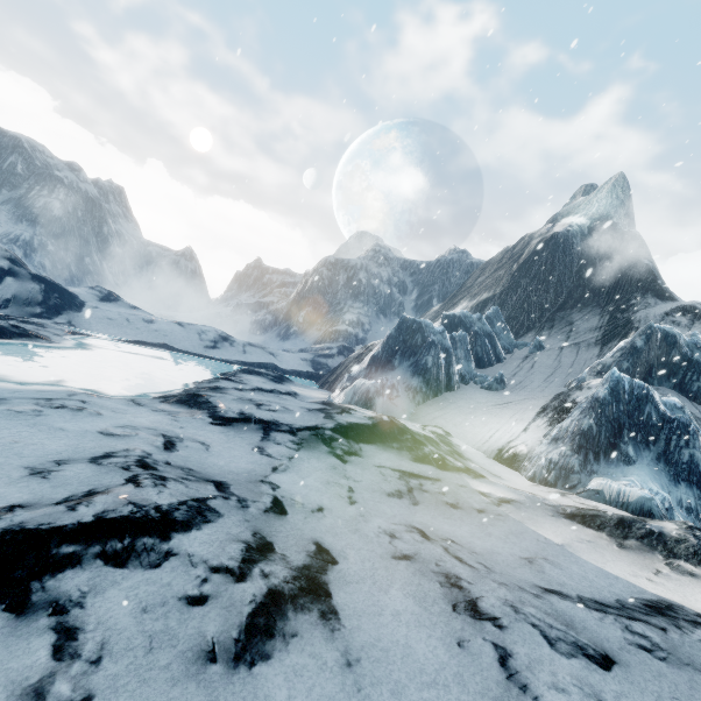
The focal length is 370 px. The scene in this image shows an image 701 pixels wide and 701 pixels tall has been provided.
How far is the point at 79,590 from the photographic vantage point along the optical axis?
153 inches

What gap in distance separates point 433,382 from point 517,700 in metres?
22.3

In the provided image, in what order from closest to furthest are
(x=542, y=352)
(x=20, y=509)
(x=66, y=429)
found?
(x=20, y=509) < (x=66, y=429) < (x=542, y=352)

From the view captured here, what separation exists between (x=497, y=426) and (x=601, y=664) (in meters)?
17.0

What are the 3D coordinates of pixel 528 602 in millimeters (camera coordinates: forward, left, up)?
(5995, -2856, -4062)

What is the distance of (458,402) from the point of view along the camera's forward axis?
24765mm

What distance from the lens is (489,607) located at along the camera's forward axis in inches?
225

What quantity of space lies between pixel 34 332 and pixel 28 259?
56.5 meters

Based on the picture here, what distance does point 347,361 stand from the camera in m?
34.7

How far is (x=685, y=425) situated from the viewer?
55.0 feet

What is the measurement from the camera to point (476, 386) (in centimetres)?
2803

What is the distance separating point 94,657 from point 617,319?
4000 cm

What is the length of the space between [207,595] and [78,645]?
1.27 meters

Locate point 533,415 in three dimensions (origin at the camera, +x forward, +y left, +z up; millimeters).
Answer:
(21420, -10498, -3722)

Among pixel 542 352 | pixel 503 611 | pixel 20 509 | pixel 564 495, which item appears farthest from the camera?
pixel 542 352

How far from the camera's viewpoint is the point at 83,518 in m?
4.74

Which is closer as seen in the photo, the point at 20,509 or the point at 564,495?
the point at 20,509

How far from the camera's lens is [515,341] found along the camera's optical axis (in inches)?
1401

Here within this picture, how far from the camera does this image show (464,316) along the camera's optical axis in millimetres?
35191

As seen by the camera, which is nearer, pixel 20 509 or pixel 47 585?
pixel 47 585

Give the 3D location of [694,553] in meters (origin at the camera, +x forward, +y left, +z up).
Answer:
(9.02, -8.29, -4.90)

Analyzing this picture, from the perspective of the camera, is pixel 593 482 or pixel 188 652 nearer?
pixel 188 652

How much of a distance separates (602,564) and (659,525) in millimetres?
3390
